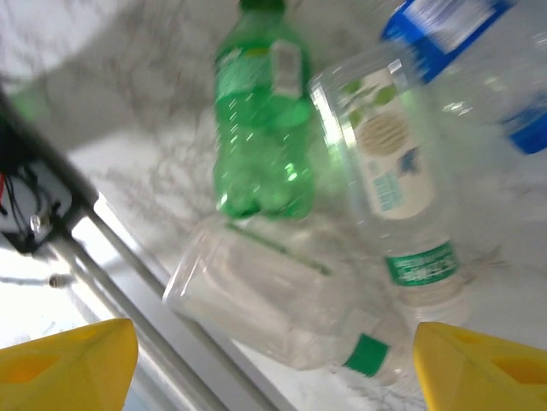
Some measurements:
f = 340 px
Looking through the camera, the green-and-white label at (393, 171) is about 18cm away.
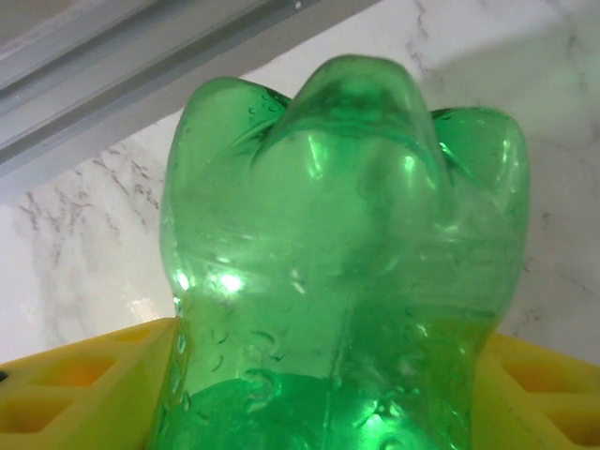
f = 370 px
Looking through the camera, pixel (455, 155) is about 8cm away.
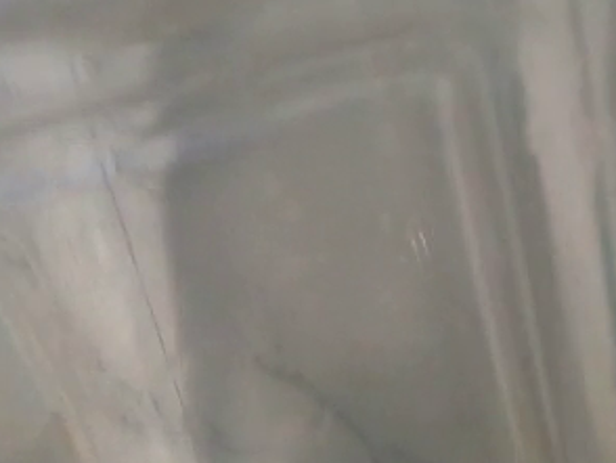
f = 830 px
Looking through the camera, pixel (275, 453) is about 11cm away.
